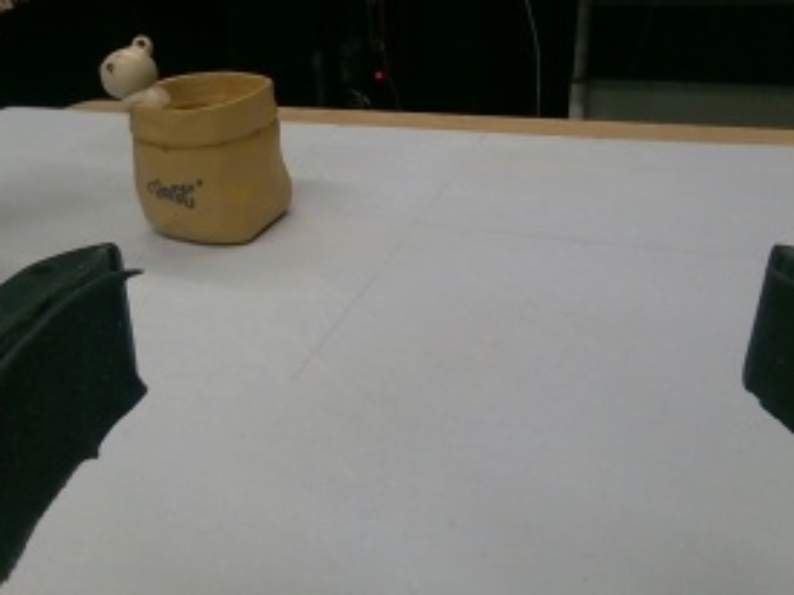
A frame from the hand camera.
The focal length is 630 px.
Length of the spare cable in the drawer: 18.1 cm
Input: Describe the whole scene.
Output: A white-covered table with a wooden edge fills most of the view, and a tan pot with a little pale figure on its rim stands toward the back left. Dark green gripper fingers reach in from both sides. The background is mostly black, with a small red light.
Input: need width of the tan holder at pixel [209, 160]
Use millimetres. Tell me briefly.
Output: The tan holder at pixel [209, 160]: about 76mm.
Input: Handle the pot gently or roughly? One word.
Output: Gently
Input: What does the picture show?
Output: A tan, bag-shaped pot with a small pale animal figure on its rim stands on a white surface between two dark gripper fingers.
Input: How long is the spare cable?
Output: 18.1 cm
